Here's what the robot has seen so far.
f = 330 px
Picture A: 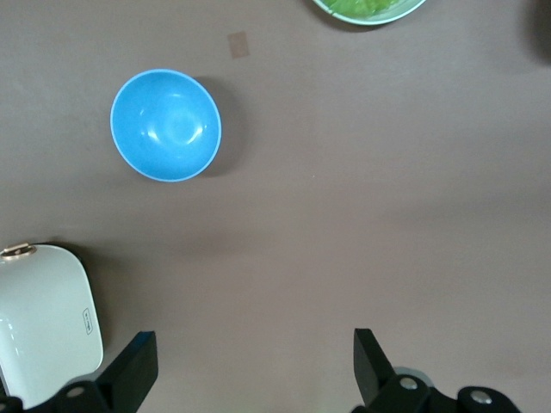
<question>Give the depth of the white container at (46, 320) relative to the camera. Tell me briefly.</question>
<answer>Maybe 41.7 cm.</answer>
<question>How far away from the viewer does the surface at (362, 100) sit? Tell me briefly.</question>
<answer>The camera is 45.4 cm from the surface at (362, 100).</answer>
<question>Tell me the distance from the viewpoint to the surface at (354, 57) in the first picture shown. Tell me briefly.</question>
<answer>I'd estimate 43.9 cm.</answer>
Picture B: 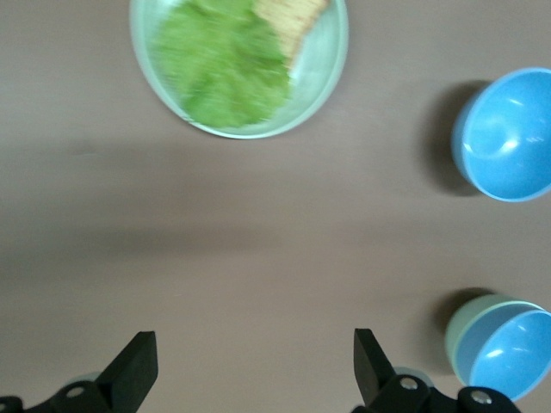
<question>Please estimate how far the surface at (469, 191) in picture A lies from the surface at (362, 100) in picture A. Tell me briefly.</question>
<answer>Just about 21.4 cm.</answer>
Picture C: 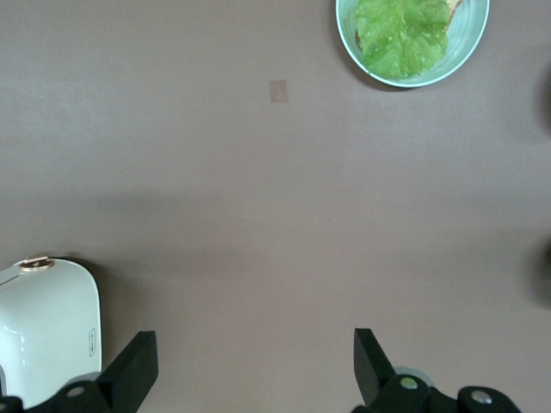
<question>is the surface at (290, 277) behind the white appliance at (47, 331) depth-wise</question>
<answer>Yes.</answer>
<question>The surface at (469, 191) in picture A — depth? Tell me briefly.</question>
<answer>That's 49.4 cm.</answer>
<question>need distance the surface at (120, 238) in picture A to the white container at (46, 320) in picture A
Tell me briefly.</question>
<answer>Roughly 14.1 cm in a straight line.</answer>
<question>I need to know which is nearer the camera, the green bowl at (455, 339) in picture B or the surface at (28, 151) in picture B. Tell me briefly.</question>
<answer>Should be the surface at (28, 151) in picture B.</answer>
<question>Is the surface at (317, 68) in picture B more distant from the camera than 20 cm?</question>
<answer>Yes.</answer>
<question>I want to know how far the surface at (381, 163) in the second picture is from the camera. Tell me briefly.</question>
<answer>The camera is 38.7 cm from the surface at (381, 163) in the second picture.</answer>
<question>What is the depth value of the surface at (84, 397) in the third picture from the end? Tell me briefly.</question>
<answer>Estimated at 10.1 cm.</answer>
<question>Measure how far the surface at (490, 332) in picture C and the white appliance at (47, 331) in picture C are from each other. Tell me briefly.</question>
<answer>Roughly 64.0 cm in a straight line.</answer>
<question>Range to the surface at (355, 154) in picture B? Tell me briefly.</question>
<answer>Roughly 38.1 cm.</answer>
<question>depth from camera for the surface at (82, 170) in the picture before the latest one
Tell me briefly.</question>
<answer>Looks like 35.6 cm.</answer>
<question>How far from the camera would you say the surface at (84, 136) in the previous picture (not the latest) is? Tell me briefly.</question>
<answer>34.7 cm.</answer>
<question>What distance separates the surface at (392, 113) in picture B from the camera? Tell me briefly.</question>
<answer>Somewhere near 37.3 cm.</answer>
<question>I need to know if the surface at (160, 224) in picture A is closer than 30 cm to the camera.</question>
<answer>No.</answer>
